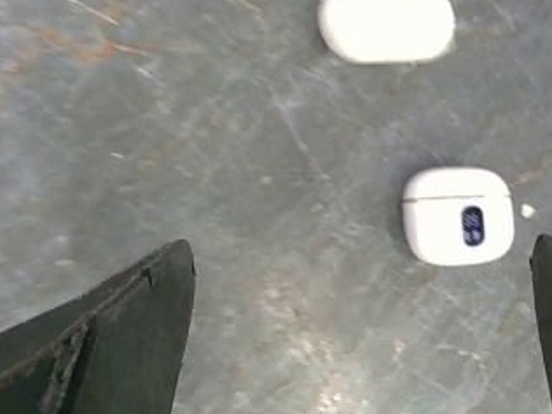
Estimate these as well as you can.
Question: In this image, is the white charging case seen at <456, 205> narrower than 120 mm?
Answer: Yes

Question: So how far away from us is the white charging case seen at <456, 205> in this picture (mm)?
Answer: 308 mm

